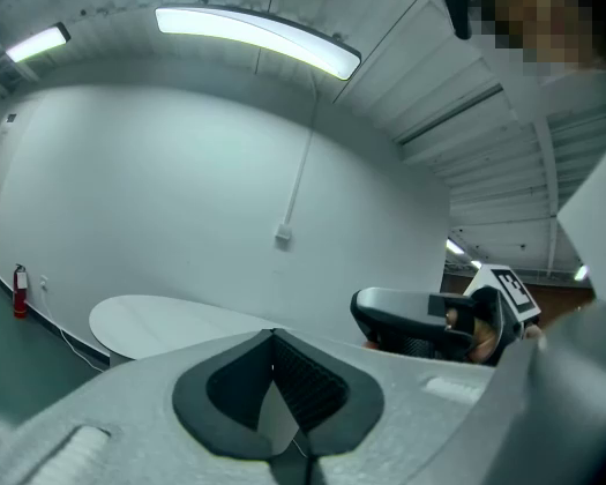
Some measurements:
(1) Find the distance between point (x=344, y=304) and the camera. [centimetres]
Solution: 130.8 cm
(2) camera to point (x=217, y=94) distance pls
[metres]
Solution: 0.994 m
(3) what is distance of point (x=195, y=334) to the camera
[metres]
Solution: 0.595 m
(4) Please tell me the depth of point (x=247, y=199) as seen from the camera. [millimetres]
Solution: 1066 mm
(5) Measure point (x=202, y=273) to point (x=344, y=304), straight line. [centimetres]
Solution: 104.7 cm
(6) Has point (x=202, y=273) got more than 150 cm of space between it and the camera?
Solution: no
